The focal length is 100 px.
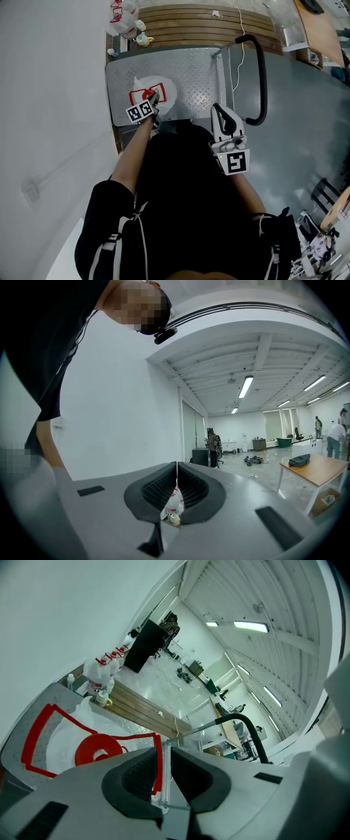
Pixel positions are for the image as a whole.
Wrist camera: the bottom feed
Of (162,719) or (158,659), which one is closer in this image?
(162,719)

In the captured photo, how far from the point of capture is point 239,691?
6.110m

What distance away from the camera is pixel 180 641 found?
16.133 feet

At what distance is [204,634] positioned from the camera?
470.0 cm

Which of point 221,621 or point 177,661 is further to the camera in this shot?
point 177,661

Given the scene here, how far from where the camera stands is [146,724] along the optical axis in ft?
4.130

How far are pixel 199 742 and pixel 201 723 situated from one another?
2.240m

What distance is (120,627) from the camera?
0.981m

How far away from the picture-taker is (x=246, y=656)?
3799 millimetres

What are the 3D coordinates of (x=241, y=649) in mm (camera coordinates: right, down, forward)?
(3065, -2293, 3682)

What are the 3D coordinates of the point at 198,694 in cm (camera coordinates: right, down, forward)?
(110.7, -28.1, 444.3)

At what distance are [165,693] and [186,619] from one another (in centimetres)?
449.6

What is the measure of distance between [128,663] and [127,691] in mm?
840

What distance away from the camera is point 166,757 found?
73.0 centimetres

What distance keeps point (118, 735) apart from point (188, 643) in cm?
576.8

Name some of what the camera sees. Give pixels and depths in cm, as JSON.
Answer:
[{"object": "jug", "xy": [96, 673], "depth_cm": 79.8}]

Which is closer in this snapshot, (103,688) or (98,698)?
(98,698)

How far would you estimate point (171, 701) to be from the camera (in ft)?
7.577
